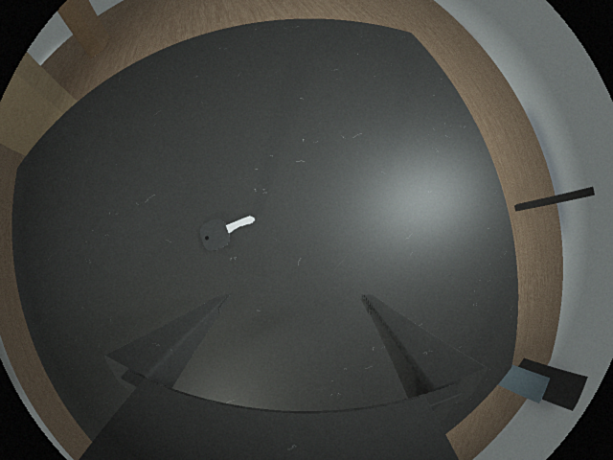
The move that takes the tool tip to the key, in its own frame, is 6.8 cm to the left, 4.3 cm up and 3.6 cm forward.
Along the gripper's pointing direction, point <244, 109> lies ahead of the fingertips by 7.1 cm.
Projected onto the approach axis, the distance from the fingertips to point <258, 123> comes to 6.9 cm.
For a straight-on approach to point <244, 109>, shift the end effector 5.9 cm to the left and 17.1 cm up.
